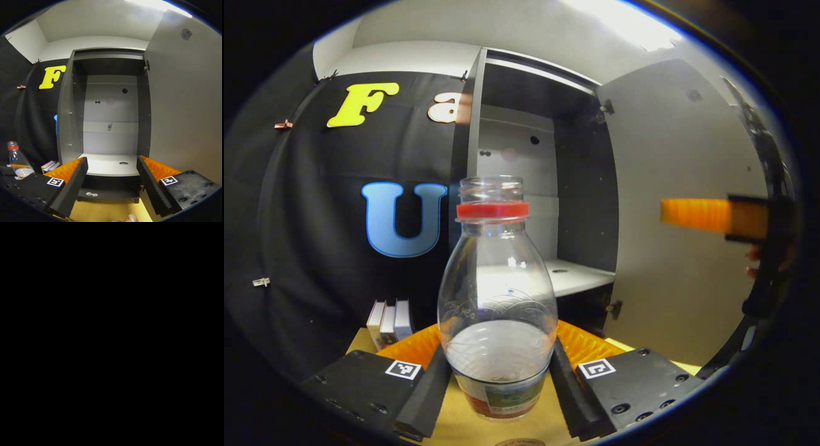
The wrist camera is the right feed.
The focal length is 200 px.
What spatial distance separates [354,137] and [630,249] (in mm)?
1022

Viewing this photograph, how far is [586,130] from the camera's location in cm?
55.3

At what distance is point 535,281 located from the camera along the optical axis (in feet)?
0.28

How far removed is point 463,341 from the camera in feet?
0.25

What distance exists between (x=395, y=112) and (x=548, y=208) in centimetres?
78.8

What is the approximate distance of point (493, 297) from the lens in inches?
3.09

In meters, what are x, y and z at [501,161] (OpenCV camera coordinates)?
(-0.065, -0.232, 0.623)

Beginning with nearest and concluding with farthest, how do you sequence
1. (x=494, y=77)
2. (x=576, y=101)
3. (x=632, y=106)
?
(x=632, y=106) < (x=494, y=77) < (x=576, y=101)

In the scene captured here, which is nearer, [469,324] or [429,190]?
[469,324]

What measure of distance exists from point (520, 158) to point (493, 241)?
2.067 ft

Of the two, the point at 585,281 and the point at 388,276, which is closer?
the point at 585,281

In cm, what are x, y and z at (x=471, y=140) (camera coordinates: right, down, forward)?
(-7.3, -14.3, 26.7)

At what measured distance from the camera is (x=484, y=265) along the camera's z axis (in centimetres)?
8.1

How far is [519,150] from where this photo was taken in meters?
0.66

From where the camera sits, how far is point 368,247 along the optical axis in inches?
21.44

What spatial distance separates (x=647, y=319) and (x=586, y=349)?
1.275ft

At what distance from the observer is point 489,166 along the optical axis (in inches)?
23.82

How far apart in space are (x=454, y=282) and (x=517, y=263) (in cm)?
3.0

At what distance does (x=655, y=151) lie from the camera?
0.34 m

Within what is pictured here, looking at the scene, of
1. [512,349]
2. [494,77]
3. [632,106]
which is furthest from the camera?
[494,77]

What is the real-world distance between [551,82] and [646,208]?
1.476ft

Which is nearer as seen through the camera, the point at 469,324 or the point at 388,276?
the point at 469,324

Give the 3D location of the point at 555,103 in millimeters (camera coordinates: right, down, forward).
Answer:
(131, -471, 572)
